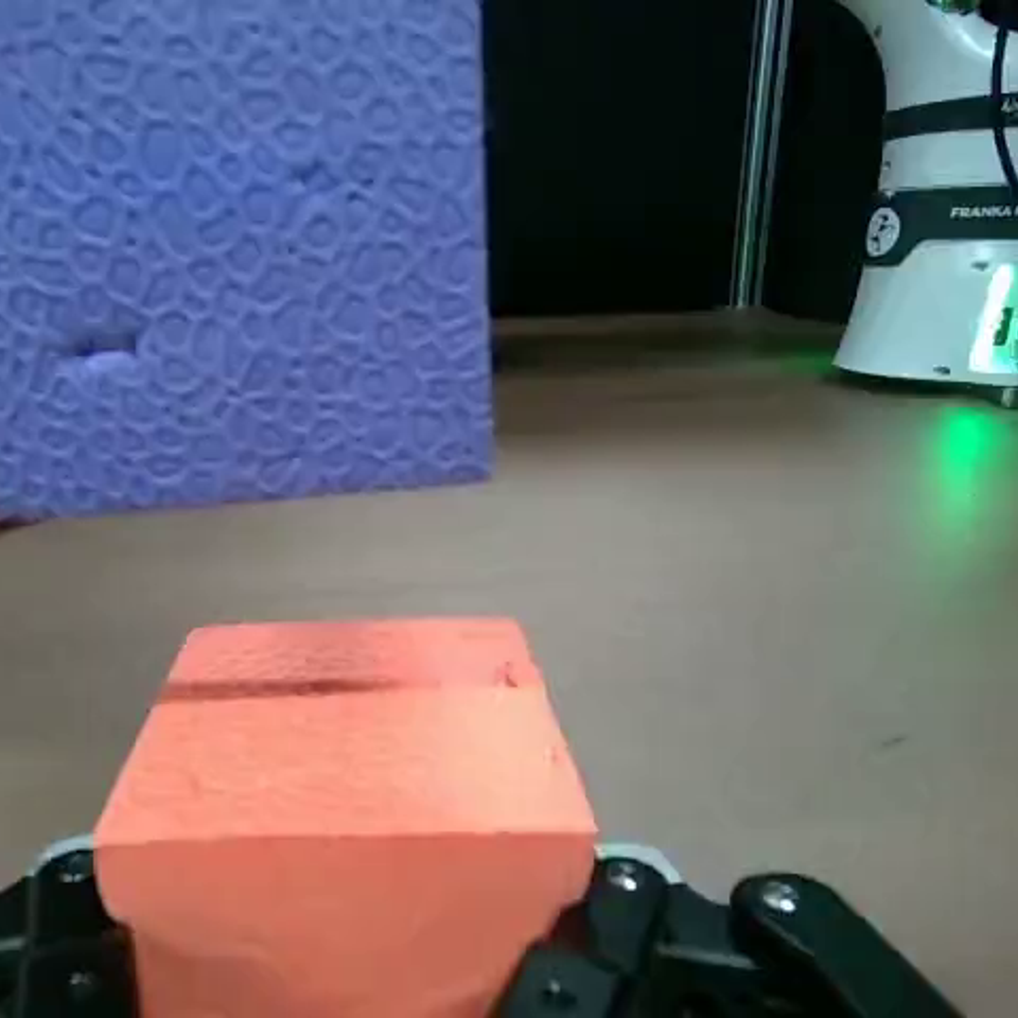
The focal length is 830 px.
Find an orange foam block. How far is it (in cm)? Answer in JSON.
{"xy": [344, 832], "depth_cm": 9.1}
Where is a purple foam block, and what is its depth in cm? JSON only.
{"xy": [202, 211], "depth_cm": 8.1}
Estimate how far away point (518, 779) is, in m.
0.102
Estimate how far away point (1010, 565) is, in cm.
32.4
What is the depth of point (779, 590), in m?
0.309
